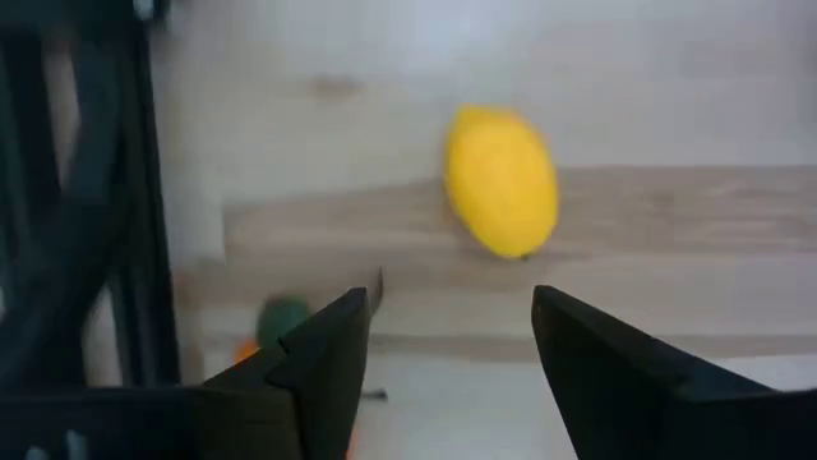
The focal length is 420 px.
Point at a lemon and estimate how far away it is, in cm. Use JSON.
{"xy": [501, 179], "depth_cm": 17.5}
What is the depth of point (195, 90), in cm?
21.3
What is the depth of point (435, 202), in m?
0.220
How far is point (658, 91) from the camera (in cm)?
20.8
